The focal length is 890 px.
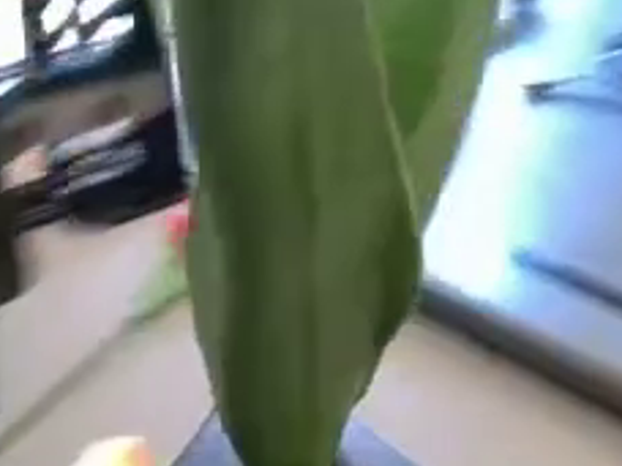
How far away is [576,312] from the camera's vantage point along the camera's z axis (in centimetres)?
218.5

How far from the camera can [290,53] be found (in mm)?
71

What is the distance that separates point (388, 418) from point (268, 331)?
42.4 centimetres

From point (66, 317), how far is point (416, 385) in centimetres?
24.0

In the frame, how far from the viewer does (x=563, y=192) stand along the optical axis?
9.020ft

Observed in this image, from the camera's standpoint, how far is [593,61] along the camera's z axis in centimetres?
369.3

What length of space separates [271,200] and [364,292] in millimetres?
13

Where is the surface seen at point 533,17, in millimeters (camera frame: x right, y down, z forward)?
(999, -978, 4260)

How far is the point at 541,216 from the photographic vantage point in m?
2.63

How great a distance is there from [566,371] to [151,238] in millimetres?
331

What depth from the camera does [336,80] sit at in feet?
0.24

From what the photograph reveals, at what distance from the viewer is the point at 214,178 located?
0.07 m

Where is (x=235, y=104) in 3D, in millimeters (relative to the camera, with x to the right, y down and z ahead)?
(-6, -10, 72)

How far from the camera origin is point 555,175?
286.6cm

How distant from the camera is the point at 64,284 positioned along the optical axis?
627 mm

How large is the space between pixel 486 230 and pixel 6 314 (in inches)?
82.02

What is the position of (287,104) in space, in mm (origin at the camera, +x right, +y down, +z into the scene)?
(-2, -10, 72)
